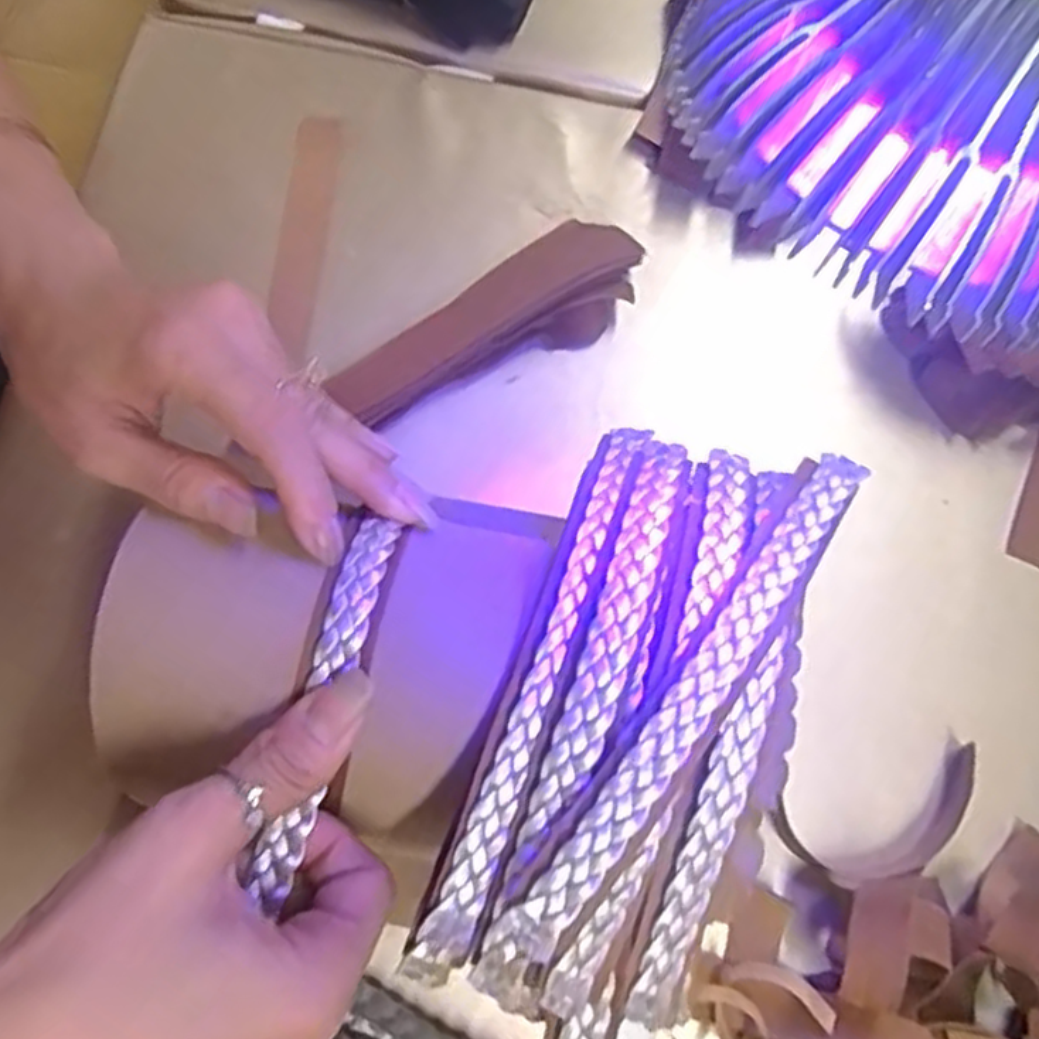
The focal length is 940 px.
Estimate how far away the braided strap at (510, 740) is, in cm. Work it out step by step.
Opposite edges: (632, 429), (426, 981)
Actual size: about 17.2 cm
Size in pixels = sqrt((632 - 426)^2 + (981 - 429)^2) = 589 px
Distance = focal length * actual size / size in pixels = 940 * 17.2 / 589 = 27.4 cm
